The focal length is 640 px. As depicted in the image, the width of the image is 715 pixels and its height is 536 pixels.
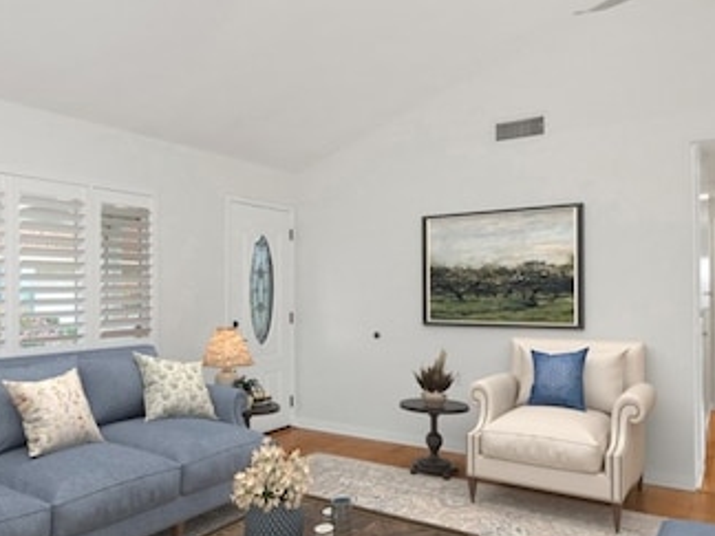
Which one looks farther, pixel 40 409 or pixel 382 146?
pixel 382 146

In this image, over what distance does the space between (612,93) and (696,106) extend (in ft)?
1.68

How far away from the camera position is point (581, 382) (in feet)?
15.1

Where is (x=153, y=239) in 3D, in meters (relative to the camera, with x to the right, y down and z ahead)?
(-1.56, -0.22, 4.69)

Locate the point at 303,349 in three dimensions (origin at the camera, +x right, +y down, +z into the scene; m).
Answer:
(-0.56, 0.80, 6.23)

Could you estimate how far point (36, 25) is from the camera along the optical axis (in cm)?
314

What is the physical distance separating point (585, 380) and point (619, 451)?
0.90 m

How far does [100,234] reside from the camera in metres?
4.26

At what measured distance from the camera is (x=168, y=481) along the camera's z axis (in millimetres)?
3018

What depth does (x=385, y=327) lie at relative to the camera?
583 centimetres

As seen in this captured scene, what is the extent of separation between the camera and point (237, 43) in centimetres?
397

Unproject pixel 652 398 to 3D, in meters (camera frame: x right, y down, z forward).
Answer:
(1.80, 0.84, 4.47)

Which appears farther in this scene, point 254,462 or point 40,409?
point 40,409

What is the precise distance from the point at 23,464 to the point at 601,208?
4.24 meters

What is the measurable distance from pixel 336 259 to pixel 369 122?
1267 mm

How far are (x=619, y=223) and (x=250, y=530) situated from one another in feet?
12.7

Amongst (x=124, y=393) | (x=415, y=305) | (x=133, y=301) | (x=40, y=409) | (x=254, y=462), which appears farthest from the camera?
(x=415, y=305)

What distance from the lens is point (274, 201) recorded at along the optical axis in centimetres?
602

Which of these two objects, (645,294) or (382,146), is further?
(382,146)

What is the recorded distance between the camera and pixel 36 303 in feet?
12.4

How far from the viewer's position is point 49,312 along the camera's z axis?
3869 millimetres

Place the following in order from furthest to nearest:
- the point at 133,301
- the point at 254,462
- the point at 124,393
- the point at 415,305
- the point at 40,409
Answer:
1. the point at 415,305
2. the point at 133,301
3. the point at 124,393
4. the point at 40,409
5. the point at 254,462

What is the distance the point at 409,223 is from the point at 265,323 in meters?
1.56
